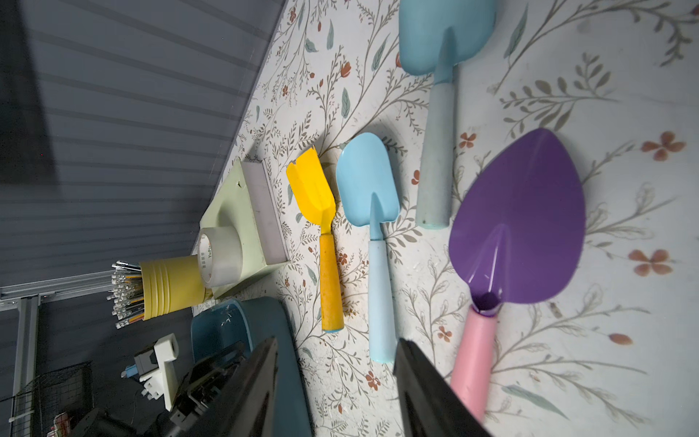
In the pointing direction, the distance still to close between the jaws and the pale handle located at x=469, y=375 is 4.3 centimetres.
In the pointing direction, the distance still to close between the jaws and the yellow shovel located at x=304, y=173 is 24.0 centimetres.
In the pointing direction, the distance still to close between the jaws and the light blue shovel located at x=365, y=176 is 17.7 centimetres.
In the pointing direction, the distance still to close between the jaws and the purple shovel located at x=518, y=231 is 6.6 centimetres.
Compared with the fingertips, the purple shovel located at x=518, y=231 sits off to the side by 10.7 centimetres to the right.
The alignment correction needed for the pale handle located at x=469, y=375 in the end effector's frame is 9.0 centimetres to the right and 8.1 centimetres down.
